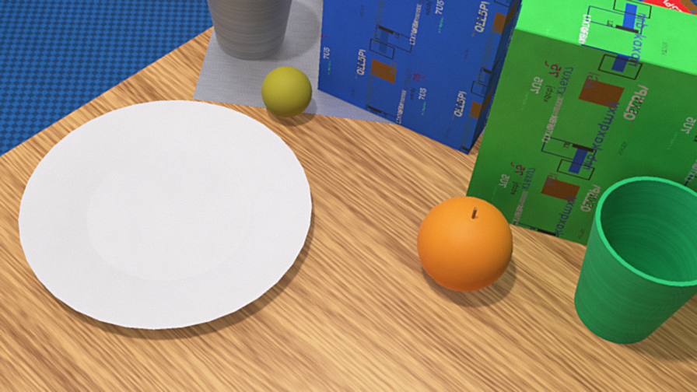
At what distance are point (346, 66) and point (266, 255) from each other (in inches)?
7.31

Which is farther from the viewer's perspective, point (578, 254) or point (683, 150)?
point (578, 254)

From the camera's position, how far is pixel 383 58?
70.6 cm

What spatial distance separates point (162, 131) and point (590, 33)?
348 millimetres

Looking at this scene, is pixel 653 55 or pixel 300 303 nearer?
pixel 653 55

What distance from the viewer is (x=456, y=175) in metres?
0.722

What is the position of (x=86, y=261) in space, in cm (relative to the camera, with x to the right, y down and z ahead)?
(-19.0, 4.8, 63.4)

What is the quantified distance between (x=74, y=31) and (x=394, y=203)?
4.166ft

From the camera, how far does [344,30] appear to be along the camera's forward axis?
0.705m

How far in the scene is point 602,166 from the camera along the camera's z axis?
24.28 inches

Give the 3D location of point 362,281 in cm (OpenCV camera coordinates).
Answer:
(1.1, 6.4, 65.0)

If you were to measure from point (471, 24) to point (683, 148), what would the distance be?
0.565ft

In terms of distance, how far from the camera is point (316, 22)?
2.713ft

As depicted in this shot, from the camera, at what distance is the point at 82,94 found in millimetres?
1664

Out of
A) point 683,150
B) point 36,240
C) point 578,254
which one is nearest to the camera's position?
point 683,150

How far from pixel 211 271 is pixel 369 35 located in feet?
0.733

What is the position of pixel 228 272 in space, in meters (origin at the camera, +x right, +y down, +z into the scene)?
(-0.088, 0.056, 0.636)

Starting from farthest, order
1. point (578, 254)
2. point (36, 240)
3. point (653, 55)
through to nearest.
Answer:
point (578, 254), point (36, 240), point (653, 55)

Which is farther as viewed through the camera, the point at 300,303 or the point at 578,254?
the point at 578,254

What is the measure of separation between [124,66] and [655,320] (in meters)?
1.340

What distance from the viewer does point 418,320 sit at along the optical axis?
0.633 meters

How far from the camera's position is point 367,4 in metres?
0.673

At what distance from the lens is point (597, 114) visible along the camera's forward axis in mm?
583
